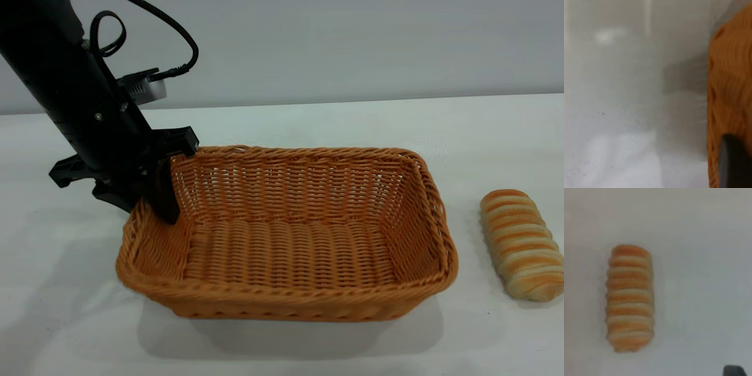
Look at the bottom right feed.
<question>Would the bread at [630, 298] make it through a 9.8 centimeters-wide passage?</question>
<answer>yep</answer>
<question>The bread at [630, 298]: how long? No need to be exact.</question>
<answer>14 centimeters</answer>
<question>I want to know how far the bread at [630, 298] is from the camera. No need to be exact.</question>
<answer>39 centimeters</answer>
